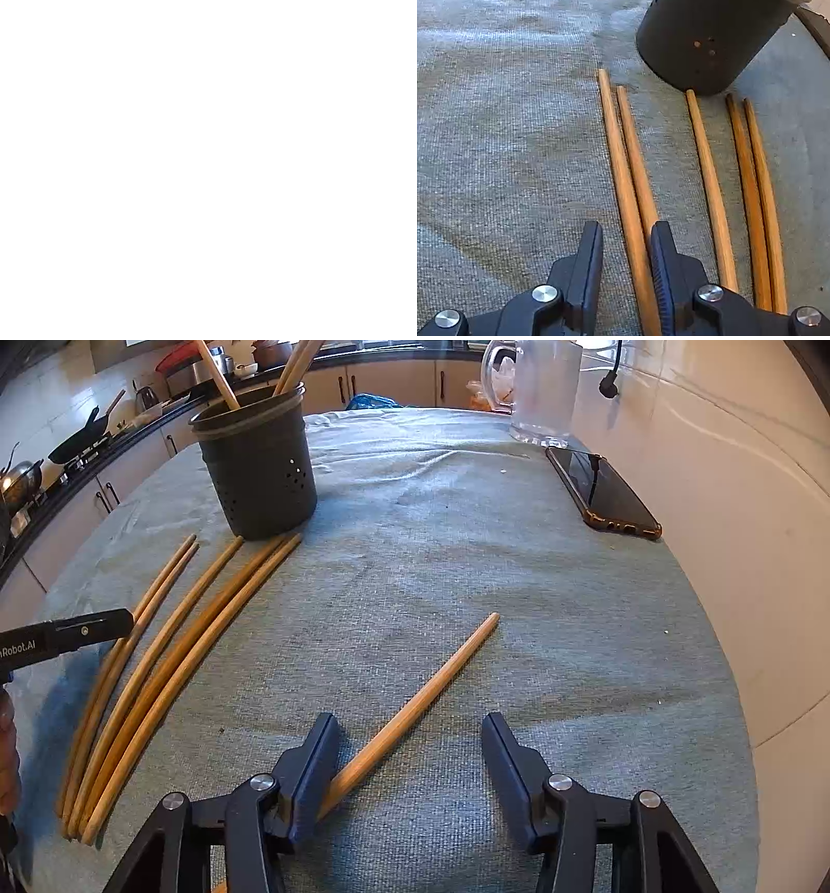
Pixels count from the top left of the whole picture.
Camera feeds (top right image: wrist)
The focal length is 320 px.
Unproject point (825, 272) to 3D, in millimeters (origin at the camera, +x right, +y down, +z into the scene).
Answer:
(124, 66, 164)

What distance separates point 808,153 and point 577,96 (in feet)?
0.567

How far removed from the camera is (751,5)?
138 millimetres

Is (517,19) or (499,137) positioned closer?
(499,137)

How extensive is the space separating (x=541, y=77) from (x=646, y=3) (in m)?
0.132

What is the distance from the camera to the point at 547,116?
0.155 m

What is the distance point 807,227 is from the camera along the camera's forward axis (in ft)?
0.579

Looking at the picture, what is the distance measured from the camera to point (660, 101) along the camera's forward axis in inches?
7.31

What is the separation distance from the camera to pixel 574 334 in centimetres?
7.1

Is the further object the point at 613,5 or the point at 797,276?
the point at 613,5

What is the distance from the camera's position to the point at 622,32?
0.684ft

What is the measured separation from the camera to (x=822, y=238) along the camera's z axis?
17.6 centimetres

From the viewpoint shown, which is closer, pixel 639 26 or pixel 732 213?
pixel 732 213

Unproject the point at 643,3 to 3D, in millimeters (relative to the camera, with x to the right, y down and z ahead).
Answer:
(17, -135, 240)

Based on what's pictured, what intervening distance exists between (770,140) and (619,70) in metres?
0.113

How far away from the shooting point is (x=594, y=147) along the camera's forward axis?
15.5cm

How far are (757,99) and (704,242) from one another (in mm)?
130
